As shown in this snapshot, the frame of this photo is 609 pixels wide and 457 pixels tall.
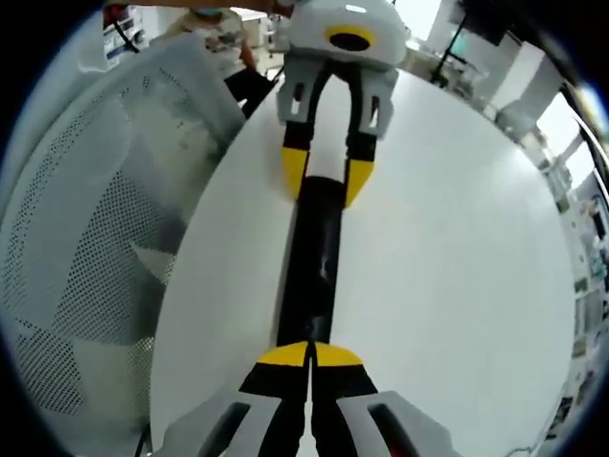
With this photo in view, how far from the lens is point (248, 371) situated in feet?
0.40

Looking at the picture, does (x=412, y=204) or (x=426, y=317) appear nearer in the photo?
(x=426, y=317)

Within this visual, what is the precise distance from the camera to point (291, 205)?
18.3 centimetres

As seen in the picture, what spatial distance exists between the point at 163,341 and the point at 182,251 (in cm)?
8.3

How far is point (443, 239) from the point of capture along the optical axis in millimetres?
184

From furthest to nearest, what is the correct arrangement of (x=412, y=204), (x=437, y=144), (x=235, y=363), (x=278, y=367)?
(x=437, y=144), (x=412, y=204), (x=235, y=363), (x=278, y=367)

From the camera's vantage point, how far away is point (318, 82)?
0.426 feet

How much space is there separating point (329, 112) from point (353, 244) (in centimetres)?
19.9

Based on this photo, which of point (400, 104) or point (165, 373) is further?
point (400, 104)

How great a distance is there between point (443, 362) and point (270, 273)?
0.19 m

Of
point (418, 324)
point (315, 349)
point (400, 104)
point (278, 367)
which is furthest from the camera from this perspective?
point (400, 104)

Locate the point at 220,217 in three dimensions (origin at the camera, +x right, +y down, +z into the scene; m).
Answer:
(-0.076, -0.011, 0.172)

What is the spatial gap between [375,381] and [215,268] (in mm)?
162

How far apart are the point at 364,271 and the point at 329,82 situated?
34.9cm

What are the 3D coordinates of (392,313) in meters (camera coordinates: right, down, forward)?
(0.074, 0.071, 0.149)

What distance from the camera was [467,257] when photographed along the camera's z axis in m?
0.18

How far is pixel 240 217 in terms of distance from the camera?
174 mm

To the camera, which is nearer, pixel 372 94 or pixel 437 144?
pixel 372 94

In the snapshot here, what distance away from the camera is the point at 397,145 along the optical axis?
0.786 ft

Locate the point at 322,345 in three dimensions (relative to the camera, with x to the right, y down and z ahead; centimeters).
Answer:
(0.9, 6.3, 9.7)

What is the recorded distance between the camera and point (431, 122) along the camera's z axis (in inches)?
11.56

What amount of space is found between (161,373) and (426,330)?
241 millimetres

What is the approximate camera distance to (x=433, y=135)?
271mm
